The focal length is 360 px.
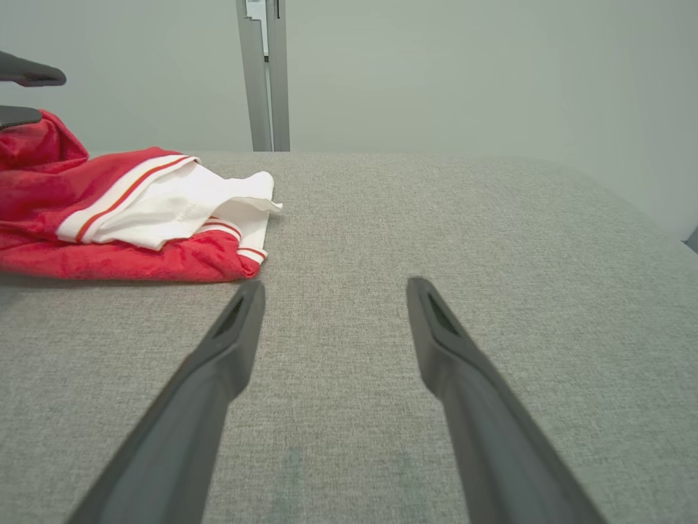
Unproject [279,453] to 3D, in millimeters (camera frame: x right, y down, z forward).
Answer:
(-30, 83, 153)

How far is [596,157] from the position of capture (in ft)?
2.443

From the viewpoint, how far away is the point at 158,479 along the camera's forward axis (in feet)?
0.176

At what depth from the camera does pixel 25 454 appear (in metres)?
0.139

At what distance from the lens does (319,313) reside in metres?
0.211

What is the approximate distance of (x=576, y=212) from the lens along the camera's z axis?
33.8 cm

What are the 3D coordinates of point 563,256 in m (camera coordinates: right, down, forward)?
(0.160, -0.004, 0.279)

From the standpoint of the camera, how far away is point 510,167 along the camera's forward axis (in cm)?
41.3

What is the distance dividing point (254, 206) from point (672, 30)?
2.564 ft

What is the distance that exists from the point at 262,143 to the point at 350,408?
627 millimetres

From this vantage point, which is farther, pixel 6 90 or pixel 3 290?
pixel 6 90

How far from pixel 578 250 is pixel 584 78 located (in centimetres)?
54.0

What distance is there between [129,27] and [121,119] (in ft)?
0.530

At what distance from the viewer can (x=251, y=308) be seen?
9.4cm

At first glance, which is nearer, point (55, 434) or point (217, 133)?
point (55, 434)

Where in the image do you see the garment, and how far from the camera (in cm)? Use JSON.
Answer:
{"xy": [39, 210], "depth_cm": 20.6}

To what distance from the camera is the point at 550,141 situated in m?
0.723

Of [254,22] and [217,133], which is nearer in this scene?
[254,22]
